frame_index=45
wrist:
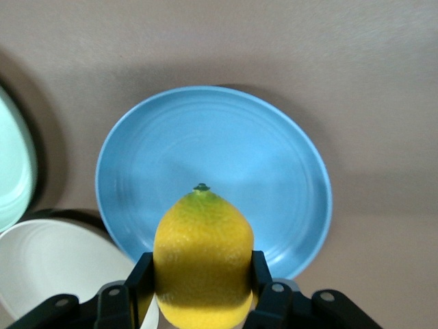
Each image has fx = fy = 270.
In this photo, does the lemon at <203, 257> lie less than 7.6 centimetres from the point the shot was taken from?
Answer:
no
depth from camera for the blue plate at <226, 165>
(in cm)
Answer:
22.6 centimetres
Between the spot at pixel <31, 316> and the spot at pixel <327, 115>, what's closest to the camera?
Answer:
the spot at pixel <31, 316>
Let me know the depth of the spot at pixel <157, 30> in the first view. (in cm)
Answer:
20.4 centimetres
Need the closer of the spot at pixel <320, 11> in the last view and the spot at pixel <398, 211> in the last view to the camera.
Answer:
the spot at pixel <320, 11> in the last view
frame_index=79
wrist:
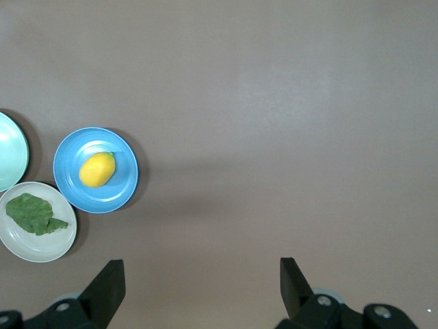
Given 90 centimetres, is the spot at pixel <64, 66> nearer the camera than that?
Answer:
yes
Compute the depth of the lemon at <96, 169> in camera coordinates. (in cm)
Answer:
55.7 centimetres
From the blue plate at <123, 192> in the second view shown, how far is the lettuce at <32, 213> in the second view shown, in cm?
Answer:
23.2 centimetres
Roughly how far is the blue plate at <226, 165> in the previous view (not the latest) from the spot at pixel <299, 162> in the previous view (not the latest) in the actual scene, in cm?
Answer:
6.0 centimetres
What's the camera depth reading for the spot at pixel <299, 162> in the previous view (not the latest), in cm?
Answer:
20.9 centimetres
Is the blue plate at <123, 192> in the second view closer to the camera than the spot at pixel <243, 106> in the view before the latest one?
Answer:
no
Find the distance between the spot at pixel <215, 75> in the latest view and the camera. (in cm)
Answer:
58.0 centimetres
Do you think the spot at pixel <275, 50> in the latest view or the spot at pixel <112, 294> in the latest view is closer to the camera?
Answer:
the spot at pixel <112, 294> in the latest view
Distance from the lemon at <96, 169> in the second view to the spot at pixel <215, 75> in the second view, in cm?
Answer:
32.4 centimetres
